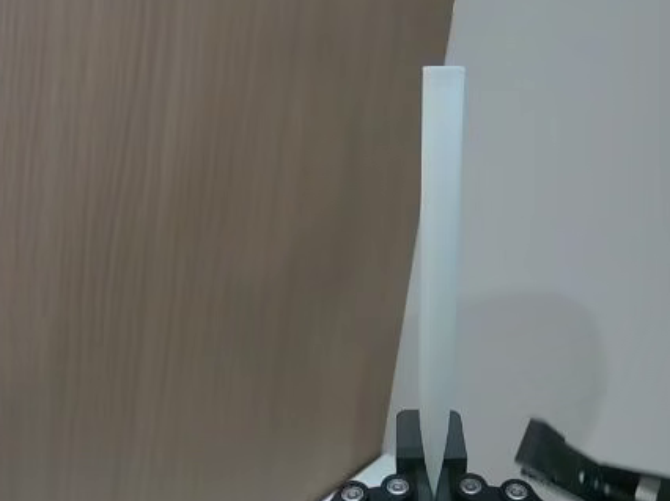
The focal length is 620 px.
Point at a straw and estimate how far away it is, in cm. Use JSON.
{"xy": [436, 316], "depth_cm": 14.7}
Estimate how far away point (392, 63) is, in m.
0.632
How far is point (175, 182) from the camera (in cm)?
39.5
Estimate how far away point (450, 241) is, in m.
0.142
